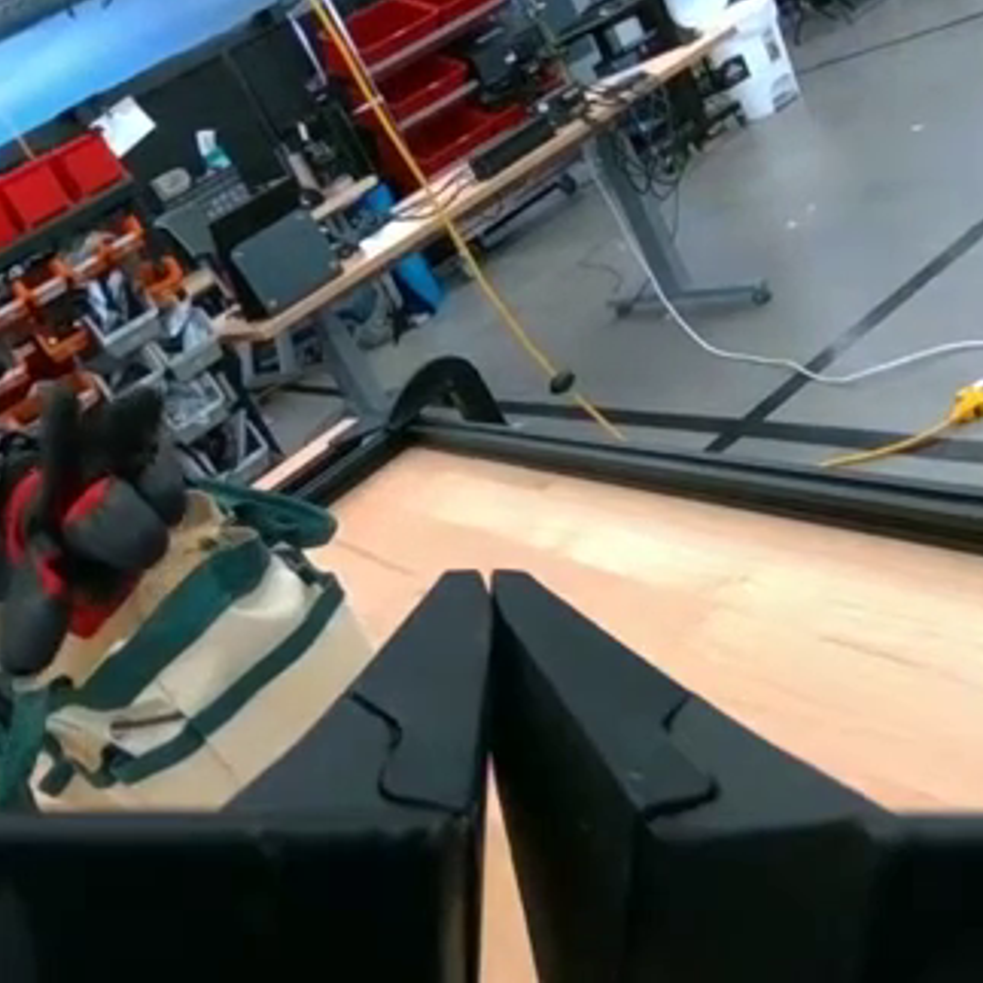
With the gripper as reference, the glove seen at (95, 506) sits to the left.
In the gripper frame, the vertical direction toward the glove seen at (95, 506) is down.
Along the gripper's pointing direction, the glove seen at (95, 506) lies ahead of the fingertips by 22 centimeters.
